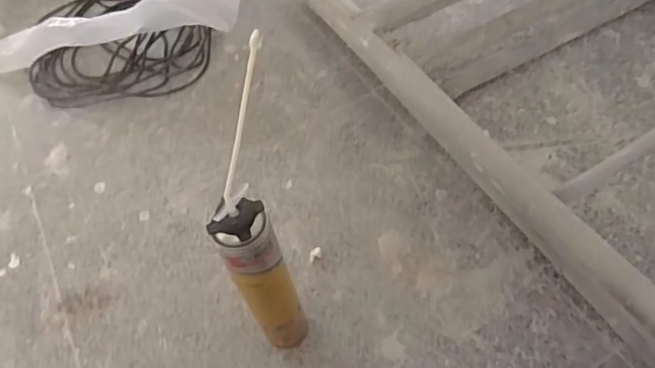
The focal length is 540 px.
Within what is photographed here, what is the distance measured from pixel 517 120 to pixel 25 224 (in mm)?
917

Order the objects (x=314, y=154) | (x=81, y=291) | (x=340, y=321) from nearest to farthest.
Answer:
(x=340, y=321) → (x=81, y=291) → (x=314, y=154)

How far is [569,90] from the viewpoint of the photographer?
1.02 metres

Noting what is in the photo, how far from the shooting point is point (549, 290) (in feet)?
2.61

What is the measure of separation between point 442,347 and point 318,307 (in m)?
0.19

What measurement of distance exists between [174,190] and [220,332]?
0.983 feet

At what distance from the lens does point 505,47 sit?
107.5 cm

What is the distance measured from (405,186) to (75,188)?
1.996 ft

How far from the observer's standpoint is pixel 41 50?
1202 millimetres

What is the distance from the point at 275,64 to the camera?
117.0cm

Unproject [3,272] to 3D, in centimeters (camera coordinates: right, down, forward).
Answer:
(-54.2, 14.8, 92.6)

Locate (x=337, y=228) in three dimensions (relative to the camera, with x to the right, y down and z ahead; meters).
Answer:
(0.017, 0.074, 0.909)

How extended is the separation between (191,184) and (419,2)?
542 millimetres

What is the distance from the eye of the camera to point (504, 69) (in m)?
1.06

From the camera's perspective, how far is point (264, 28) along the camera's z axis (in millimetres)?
1260

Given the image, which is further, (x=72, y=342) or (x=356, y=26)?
(x=356, y=26)

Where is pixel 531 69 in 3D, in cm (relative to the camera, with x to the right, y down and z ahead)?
(41.2, -23.2, 107.1)

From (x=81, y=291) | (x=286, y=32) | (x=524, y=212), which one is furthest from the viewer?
(x=286, y=32)

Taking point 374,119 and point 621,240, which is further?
point 374,119

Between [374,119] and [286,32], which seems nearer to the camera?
[374,119]

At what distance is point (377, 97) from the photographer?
107.3 centimetres

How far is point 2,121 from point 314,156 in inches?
26.59

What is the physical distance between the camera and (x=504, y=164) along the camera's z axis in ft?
2.40
